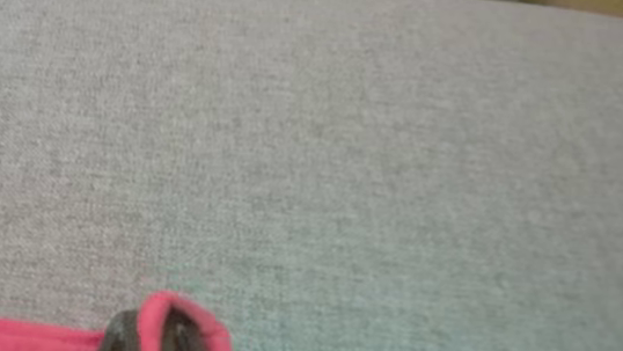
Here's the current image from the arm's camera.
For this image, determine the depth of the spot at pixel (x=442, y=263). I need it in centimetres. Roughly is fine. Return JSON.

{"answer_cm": 13}

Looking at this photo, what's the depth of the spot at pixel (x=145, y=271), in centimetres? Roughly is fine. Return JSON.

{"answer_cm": 11}

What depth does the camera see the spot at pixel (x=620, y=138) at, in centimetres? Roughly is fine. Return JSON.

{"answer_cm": 17}

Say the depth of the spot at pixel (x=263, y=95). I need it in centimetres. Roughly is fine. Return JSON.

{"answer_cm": 15}

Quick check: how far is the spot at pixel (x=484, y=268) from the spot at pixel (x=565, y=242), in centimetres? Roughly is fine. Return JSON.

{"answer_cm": 2}

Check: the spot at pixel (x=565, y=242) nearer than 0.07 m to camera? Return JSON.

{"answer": false}

